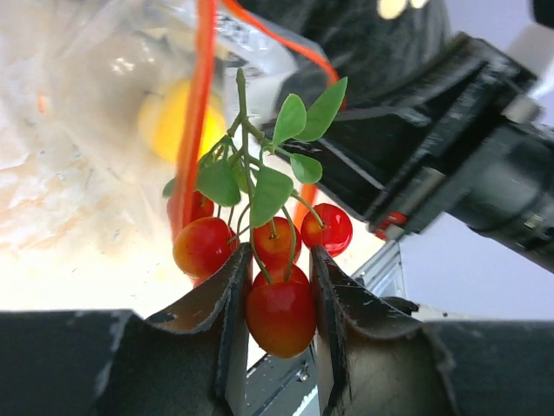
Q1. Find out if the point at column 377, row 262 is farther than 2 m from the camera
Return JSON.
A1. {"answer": false}

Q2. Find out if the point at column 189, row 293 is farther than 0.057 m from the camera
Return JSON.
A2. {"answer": true}

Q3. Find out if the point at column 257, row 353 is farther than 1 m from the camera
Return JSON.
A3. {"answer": false}

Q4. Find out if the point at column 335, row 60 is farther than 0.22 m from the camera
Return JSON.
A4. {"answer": true}

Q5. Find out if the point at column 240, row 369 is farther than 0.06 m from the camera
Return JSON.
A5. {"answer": true}

